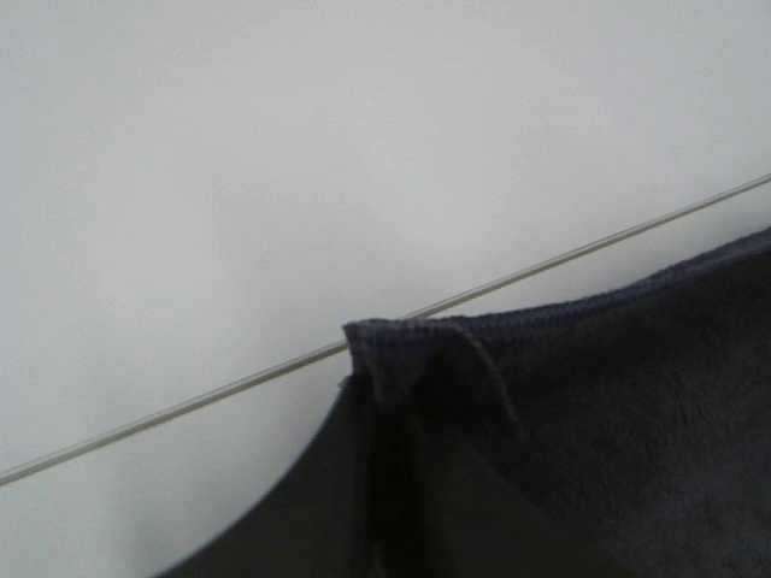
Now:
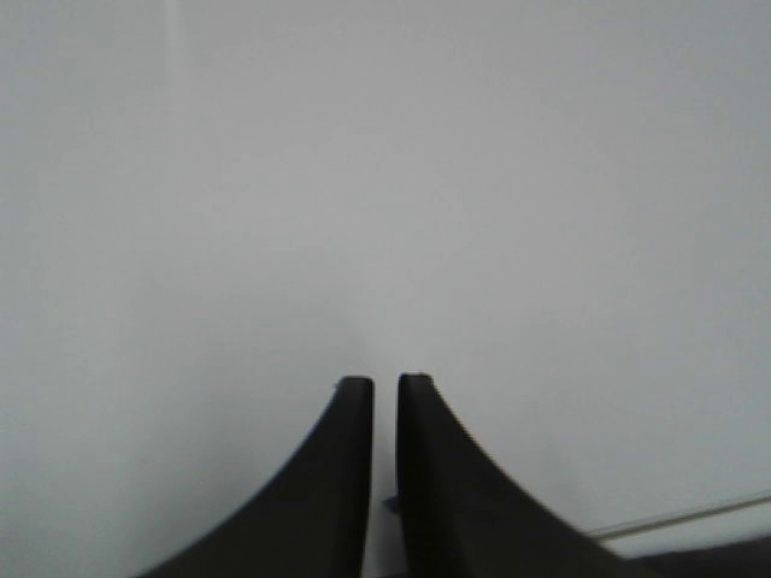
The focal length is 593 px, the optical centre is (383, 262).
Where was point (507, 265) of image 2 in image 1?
[368, 104]
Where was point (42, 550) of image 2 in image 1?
[22, 398]
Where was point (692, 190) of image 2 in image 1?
out of view
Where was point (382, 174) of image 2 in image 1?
[247, 46]
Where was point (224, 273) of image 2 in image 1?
[118, 171]
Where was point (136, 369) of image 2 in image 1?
[62, 262]
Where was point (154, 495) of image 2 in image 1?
[96, 346]
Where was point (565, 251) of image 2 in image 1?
[421, 78]
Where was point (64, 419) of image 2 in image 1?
[15, 310]
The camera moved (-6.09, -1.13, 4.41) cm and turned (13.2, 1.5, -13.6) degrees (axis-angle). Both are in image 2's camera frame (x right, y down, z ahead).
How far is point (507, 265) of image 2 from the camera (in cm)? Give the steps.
Same point in image 1: (368, 104)
Lens distortion: small
Without the rotation = (368, 104) rotated by (-13.2, -1.5, 13.6) degrees = (374, 242)
Shift in x = 374 - 507 = -133 px
Pixels from centre = 374 - 383 = -9 px
Depth = (focal length * move right - pixels from centre * move ahead) / shift = (593 * (-6.09) - (-9) * 4.41) / (-133) = (-3611.37 - (-39.69)) / (-133) = -3571.68 / (-133) = 26.9 cm
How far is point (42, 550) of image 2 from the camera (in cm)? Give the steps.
Same point in image 1: (22, 398)
Lens distortion: small
Without the rotation = (22, 398) rotated by (-13.2, -1.5, 13.6) degrees = (-66, 453)
Shift in x = -66 - 42 = -108 px
Pixels from centre = -66 - 383 = -449 px
Depth = (focal length * move right - pixels from centre * move ahead) / shift = (593 * (-6.09) - (-449) * 4.41) / (-108) = (-3611.37 - (-1980.09)) / (-108) = -1631.28 / (-108) = 15.1 cm
